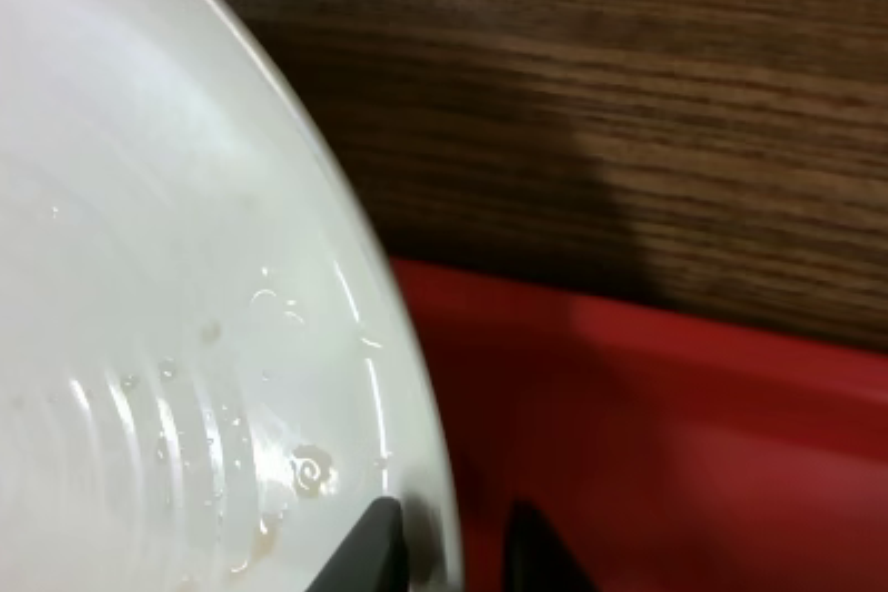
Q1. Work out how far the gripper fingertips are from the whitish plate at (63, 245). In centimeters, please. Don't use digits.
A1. Seven centimetres

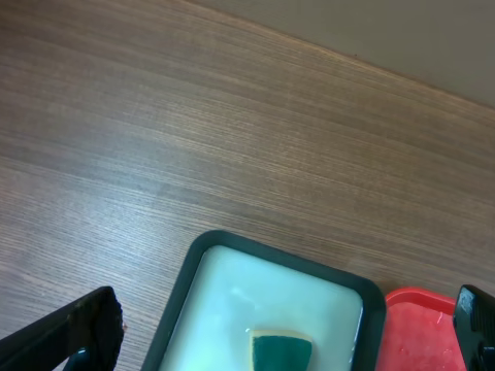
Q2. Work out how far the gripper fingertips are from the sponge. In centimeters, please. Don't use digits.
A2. Twenty-two centimetres

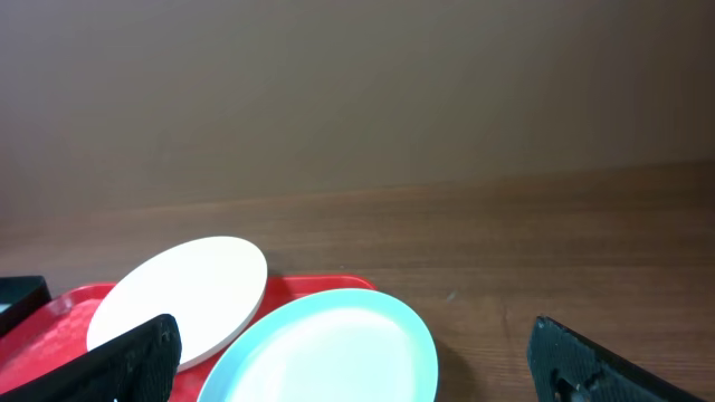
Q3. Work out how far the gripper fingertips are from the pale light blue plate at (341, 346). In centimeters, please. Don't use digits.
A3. Twenty-four centimetres

